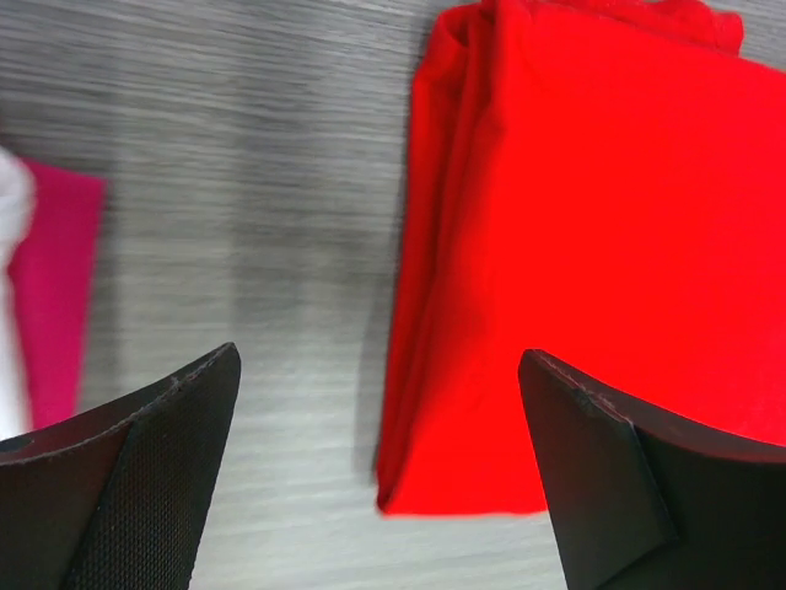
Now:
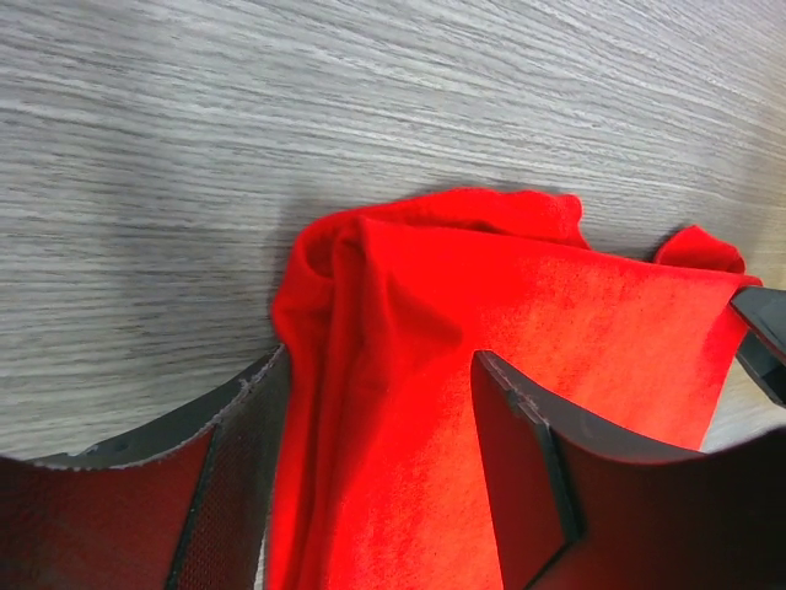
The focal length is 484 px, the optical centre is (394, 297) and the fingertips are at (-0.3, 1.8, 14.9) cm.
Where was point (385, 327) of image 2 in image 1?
[508, 87]
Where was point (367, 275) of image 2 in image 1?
[497, 41]
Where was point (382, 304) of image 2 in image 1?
[508, 66]
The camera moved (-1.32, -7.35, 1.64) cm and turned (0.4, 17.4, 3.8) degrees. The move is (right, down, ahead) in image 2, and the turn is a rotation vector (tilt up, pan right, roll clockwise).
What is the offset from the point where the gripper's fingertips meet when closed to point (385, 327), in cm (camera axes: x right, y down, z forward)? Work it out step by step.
In image 1: (508, 87)
Lens distortion: small
Corrected for the turn = (508, 87) rotated by (-0.4, -17.4, -3.8) degrees = (345, 93)
Shift in y = 93 − 327 = -234 px
Pixels from centre = 93 − 297 = -204 px
Depth = (focal length × move down − pixels from centre × move ahead) / shift = (484 × (-7.35) − (-204) × 1.64) / (-234) = (-3557.4 − (-334.56)) / (-234) = -3222.84 / (-234) = 13.8 cm
Right of the camera = (x − centre x) × depth / focal length = (385 − 394) × 13.8 / 484 = -0.3 cm
Down from the camera = (y − centre y) × depth / focal length = (327 − 297) × 13.8 / 484 = 0.9 cm
From the fingertips = (right, down, depth) − fingertips = (-0.3, 0.9, 13.8) − (-0.3, 1.8, 14.9) = (0.0, -0.9, -1.1) cm
Would the fingertips close on that exact spot? maybe
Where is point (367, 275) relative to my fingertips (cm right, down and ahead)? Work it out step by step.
In image 1: (497, 41)
Lens distortion: small
Corrected for the turn = (497, 41) rotated by (-0.4, -17.4, -3.8) degrees = (332, 47)
Shift in y = 47 − 275 = -228 px
Pixels from centre = 47 − 297 = -250 px
Depth = (focal length × move down − pixels from centre × move ahead) / shift = (484 × (-7.35) − (-250) × 1.64) / (-228) = (-3557.4 − (-410)) / (-228) = -3147.4 / (-228) = 13.8 cm
Right of the camera = (x − centre x) × depth / focal length = (367 − 394) × 13.8 / 484 = -0.8 cm
Down from the camera = (y − centre y) × depth / focal length = (275 − 297) × 13.8 / 484 = -0.6 cm
From the fingertips = (right, down, depth) − fingertips = (-0.8, -0.6, 13.8) − (-0.3, 1.8, 14.9) = (-0.5, -2.4, -1.1) cm
Would the fingertips close on that exact spot? no
